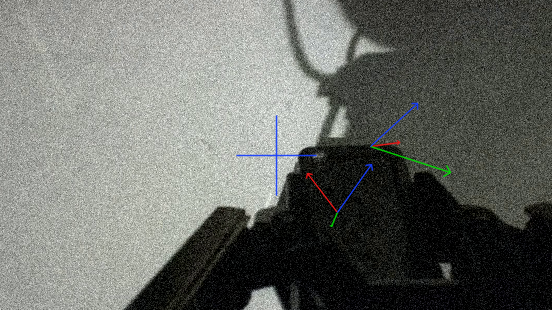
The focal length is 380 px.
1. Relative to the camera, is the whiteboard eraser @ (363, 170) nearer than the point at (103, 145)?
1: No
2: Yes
2
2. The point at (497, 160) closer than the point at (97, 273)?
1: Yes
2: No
2
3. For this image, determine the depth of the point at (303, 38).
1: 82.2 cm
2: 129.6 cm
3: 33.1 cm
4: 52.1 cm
3
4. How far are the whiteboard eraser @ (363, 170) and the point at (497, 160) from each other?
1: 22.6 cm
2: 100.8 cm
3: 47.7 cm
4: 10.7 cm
1
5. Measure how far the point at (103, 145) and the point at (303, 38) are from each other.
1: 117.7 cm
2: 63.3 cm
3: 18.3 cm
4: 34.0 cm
3
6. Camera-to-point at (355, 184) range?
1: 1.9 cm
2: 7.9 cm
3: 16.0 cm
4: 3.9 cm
3
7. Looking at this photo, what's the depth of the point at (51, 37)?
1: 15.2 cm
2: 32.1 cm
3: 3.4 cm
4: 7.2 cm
2
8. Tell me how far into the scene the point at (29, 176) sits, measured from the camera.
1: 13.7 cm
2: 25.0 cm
2
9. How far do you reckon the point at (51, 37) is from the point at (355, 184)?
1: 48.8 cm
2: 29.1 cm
2
